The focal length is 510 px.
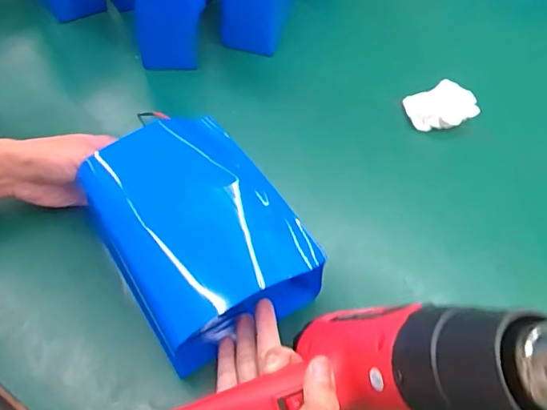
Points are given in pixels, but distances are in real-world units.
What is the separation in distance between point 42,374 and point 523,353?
40.5 centimetres

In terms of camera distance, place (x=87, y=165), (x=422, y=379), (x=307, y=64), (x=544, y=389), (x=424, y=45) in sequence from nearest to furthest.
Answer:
(x=544, y=389) → (x=422, y=379) → (x=87, y=165) → (x=307, y=64) → (x=424, y=45)

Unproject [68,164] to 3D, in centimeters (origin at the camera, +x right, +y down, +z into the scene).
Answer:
(-19.1, -3.8, 47.8)

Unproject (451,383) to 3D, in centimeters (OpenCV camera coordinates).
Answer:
(9.2, 9.2, 26.7)

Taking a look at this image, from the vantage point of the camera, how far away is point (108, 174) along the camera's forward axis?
1.582ft

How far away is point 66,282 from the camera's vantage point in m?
0.508

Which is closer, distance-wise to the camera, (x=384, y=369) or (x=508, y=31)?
(x=384, y=369)

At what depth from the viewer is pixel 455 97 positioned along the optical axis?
64.0 centimetres

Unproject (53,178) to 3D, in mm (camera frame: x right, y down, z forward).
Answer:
(-207, -24, 483)

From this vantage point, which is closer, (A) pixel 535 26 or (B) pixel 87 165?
(B) pixel 87 165

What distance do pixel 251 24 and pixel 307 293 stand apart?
38.8cm

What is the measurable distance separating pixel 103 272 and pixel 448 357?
36.0 centimetres

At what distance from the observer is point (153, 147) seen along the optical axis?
1.575 ft

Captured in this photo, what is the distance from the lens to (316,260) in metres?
0.436

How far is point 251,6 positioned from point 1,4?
0.366m

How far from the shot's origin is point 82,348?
1.575 feet

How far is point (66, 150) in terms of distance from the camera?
19.11 inches

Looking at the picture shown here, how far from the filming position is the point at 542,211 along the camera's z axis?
1.982 feet

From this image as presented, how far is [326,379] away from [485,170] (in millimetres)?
423

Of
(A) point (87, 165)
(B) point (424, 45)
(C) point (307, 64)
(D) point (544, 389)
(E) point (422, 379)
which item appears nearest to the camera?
(D) point (544, 389)

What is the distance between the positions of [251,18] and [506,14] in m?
0.460

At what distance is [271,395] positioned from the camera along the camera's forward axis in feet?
1.075

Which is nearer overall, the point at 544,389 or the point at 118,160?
the point at 544,389
